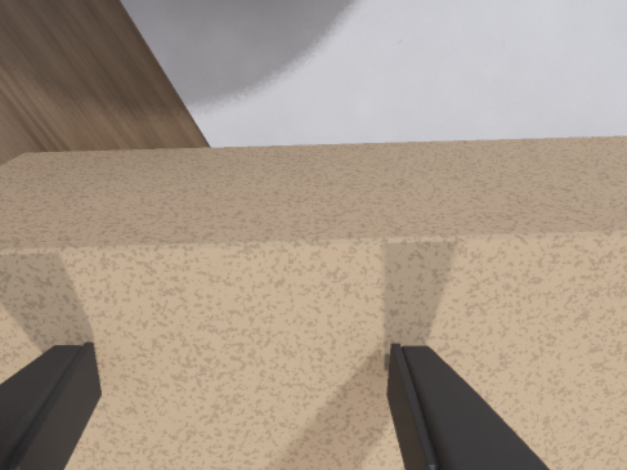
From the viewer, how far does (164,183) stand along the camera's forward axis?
0.475ft

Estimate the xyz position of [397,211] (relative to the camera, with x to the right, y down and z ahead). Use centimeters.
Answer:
(1.8, -0.5, 12.2)

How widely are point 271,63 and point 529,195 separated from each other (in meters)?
0.091

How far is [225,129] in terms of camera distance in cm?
18.5

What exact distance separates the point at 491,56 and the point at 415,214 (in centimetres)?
8.9

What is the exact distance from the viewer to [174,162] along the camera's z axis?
0.166 meters

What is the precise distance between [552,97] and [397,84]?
0.172 feet

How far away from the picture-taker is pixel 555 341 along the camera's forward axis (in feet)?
0.385

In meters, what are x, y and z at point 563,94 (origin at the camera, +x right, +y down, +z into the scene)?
(0.083, -0.046, 0.188)

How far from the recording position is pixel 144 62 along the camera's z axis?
17.6 cm

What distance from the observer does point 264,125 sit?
0.607ft

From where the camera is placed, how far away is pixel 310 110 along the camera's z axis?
18.4 cm

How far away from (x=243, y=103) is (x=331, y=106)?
0.095 feet

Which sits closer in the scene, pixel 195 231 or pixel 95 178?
pixel 195 231

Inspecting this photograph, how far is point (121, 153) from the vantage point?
0.586 ft

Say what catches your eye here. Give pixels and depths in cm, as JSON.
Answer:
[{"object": "box", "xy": [301, 323], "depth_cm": 11.2}]

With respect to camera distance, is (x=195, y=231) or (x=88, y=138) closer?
(x=195, y=231)
